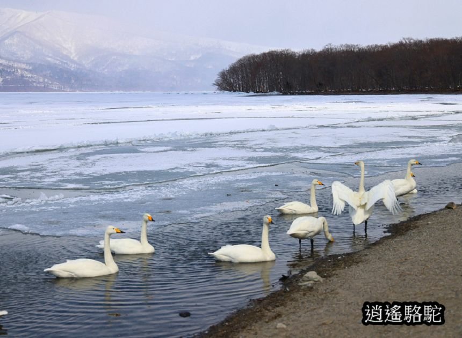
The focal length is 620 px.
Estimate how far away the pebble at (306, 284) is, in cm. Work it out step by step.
Edge pixels: (298, 283), (316, 282)
Physical size ≈ 16.7 cm
Size in the image = sqrt((316 - 298)^2 + (283 - 282)^2) = 18 px
Distance = focal length * physical size / size in the image = 620 * 16.7 / 18 = 575.2 cm
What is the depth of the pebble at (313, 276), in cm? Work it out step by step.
Edge pixels: (302, 277), (322, 279)
Physical size ≈ 19.6 cm
Size in the image = sqrt((322 - 302)^2 + (279 - 277)^2) = 20 px
Distance = focal length * physical size / size in the image = 620 * 19.6 / 20 = 607.6 cm
